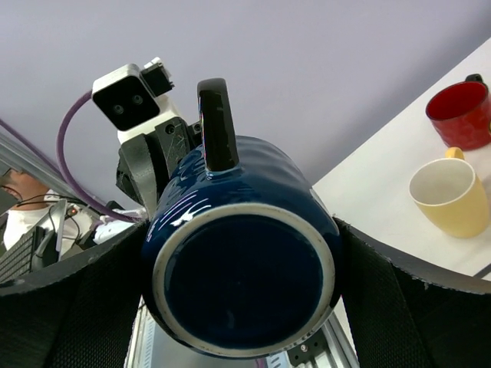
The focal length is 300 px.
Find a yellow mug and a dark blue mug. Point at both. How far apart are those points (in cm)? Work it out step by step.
Yellow mug: at (447, 192), depth ≈ 43.9 cm
Dark blue mug: at (241, 252), depth ≈ 10.5 cm
Gap across the image ≈ 30.3 cm
Depth gap = 43.9 - 10.5 = 33.4 cm
Straight-line distance = √(gap across the image² + depth gap²) = √(30.3² + 33.4²) = 45.1 cm
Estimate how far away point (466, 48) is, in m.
0.70
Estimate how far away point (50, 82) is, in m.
0.60
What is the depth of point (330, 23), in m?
0.63
